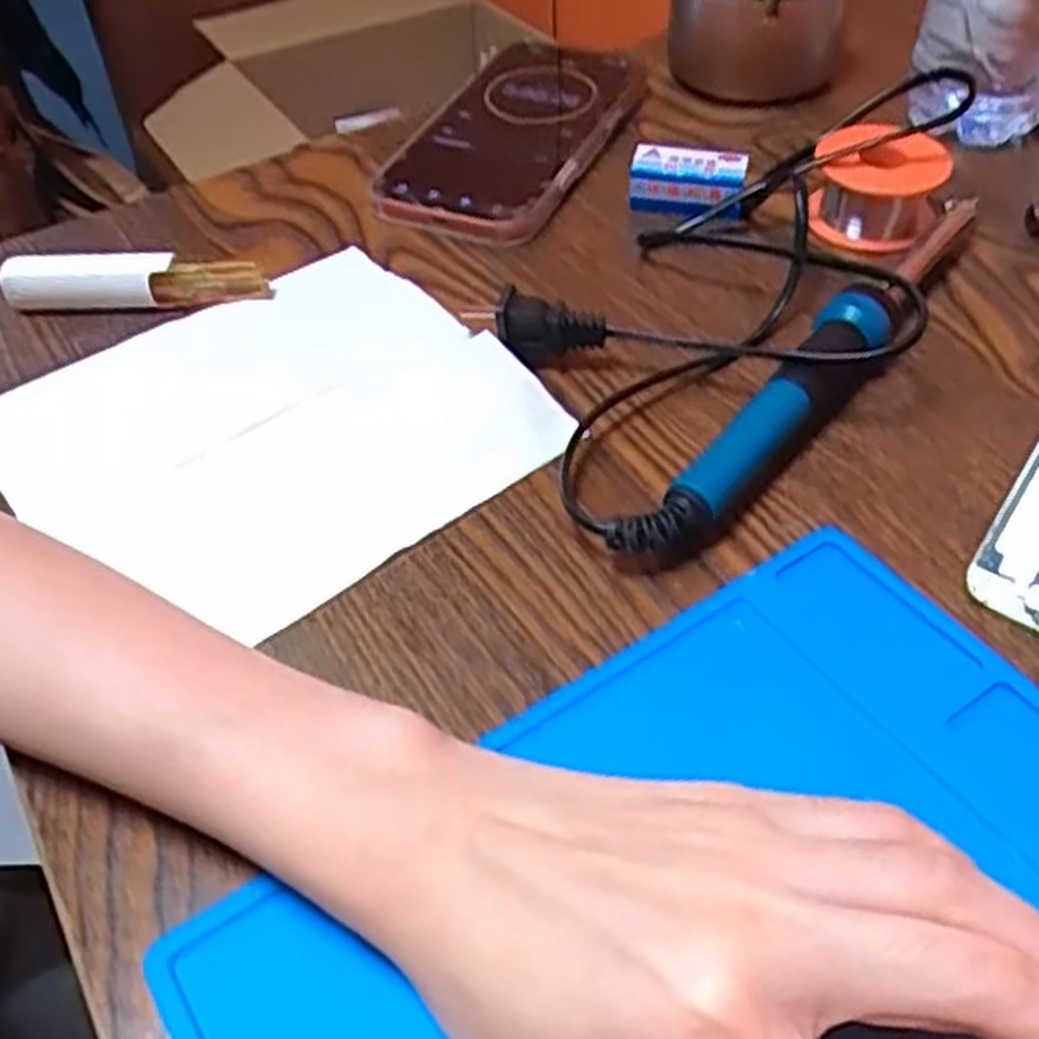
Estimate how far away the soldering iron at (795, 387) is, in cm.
36.6
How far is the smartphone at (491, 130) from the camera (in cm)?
49.7
